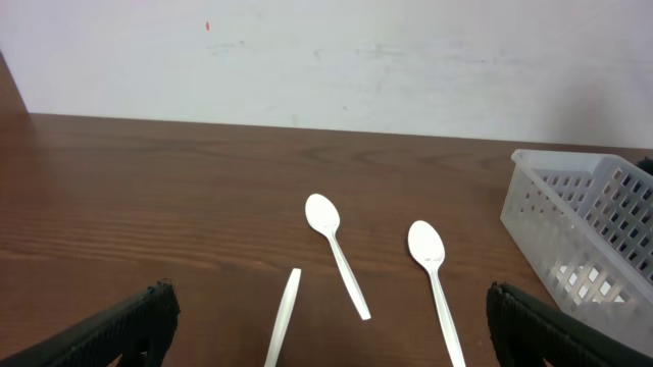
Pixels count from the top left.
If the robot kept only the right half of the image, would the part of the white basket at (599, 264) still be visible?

Yes

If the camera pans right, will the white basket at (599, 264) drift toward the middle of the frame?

Yes

